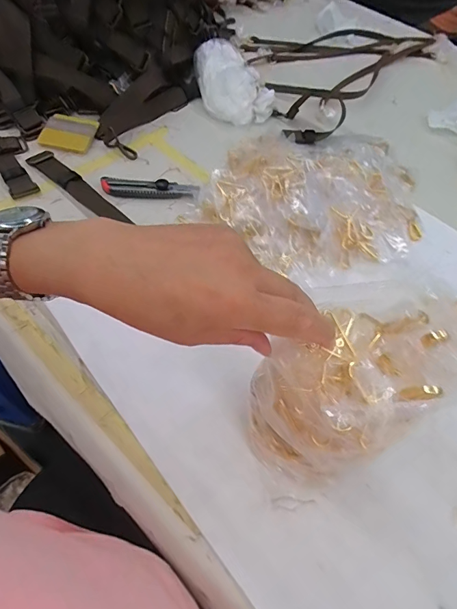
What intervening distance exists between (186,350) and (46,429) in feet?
2.67

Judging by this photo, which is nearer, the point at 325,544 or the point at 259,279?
the point at 259,279

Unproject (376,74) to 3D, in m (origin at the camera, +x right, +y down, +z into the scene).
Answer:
(0.345, -0.535, 0.920)

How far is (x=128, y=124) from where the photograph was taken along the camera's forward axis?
28.64 inches

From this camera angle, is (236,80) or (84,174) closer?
(84,174)

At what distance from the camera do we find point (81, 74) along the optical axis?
72.3 centimetres

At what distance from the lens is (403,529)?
393mm

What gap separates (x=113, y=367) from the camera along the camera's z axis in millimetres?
476

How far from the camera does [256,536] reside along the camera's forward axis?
1.261ft

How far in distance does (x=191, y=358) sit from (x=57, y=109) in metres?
0.57

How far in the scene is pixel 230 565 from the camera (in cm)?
36.8

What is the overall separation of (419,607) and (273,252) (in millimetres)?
422

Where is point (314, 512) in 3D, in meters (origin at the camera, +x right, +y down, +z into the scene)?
(0.087, 0.210, 0.399)

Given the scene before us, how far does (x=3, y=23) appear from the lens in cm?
70.1

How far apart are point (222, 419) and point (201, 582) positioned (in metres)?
0.16

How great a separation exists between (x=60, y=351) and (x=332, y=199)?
44.3 cm

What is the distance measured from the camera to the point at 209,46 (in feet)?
2.65

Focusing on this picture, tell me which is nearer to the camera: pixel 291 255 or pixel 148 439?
pixel 148 439

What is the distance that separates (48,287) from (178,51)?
740 millimetres

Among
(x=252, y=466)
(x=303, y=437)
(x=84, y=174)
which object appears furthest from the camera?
(x=84, y=174)

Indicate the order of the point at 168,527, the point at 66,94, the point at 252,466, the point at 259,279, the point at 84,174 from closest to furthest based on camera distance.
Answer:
the point at 259,279 → the point at 168,527 → the point at 252,466 → the point at 84,174 → the point at 66,94

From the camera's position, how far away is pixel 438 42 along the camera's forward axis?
39.39 inches

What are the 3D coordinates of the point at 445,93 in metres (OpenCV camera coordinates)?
(0.482, -0.468, 0.877)
